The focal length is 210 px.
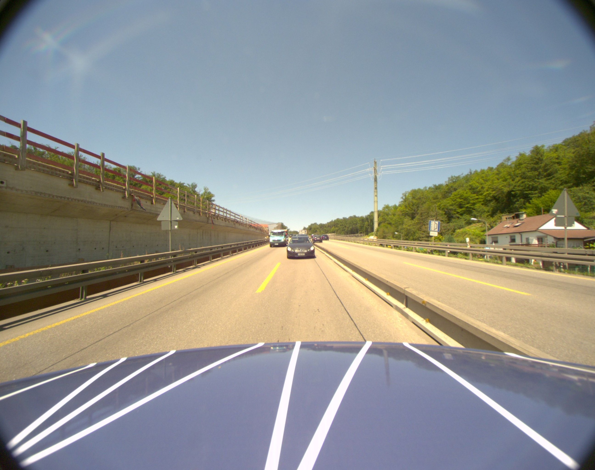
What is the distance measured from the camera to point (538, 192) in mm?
49060

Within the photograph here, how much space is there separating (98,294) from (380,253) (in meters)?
16.4

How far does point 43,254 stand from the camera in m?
8.34

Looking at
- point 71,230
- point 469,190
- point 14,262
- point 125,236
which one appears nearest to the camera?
point 14,262

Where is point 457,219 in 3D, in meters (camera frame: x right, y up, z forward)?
(58.23, 6.46, 76.70)

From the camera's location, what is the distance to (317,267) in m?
10.3

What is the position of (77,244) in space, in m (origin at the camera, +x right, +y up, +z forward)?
(-10.12, -0.32, 9.58)

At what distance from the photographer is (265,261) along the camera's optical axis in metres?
13.1

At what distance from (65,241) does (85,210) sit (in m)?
1.60

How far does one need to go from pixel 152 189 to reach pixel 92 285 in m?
9.08

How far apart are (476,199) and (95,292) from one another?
105 metres

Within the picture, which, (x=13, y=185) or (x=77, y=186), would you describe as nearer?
(x=13, y=185)

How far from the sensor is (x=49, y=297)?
14.8 ft

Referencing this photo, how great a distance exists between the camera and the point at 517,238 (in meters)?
36.4

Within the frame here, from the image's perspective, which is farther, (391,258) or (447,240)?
(447,240)

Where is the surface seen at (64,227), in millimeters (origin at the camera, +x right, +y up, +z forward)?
(-10128, 441, 9050)

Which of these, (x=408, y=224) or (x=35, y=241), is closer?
(x=35, y=241)

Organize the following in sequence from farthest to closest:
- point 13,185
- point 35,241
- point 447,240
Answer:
point 447,240 → point 35,241 → point 13,185

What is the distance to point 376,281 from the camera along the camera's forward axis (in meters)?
5.17

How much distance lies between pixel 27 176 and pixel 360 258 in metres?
15.4

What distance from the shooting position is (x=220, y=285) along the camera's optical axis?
7.27 m

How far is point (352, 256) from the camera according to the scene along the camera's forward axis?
14945mm

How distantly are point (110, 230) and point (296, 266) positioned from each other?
10.2 meters
